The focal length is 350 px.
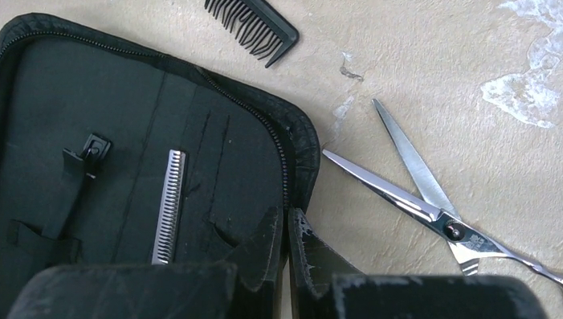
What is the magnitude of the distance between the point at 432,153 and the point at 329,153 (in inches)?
1.94

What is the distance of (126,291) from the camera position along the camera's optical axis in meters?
0.03

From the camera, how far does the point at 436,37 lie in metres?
0.16

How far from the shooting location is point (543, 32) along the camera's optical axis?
0.480 ft

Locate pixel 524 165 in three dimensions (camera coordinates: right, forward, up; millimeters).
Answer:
(110, 153, -3)

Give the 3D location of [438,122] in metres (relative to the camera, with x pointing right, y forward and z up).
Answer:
(0.074, 0.162, 0.017)

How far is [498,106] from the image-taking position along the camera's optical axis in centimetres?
15.4

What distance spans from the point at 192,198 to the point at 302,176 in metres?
0.06

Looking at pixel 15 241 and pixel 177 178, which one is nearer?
pixel 177 178

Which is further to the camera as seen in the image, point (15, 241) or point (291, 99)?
point (15, 241)

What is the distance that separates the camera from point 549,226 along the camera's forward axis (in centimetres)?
15.3

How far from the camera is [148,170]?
19.3cm

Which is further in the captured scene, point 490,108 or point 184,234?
point 184,234

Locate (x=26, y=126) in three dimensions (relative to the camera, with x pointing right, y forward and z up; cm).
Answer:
(-15.6, 21.6, 2.0)

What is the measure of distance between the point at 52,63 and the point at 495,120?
24.0 cm

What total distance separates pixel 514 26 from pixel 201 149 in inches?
6.18

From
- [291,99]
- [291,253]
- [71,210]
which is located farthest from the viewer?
[71,210]

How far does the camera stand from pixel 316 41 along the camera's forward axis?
6.87 inches

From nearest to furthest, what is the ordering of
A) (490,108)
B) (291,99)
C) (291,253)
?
(291,253)
(490,108)
(291,99)

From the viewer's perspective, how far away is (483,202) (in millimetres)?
160

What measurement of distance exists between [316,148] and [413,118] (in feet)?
0.16

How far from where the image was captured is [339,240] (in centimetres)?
18.2

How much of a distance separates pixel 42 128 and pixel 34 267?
0.09m
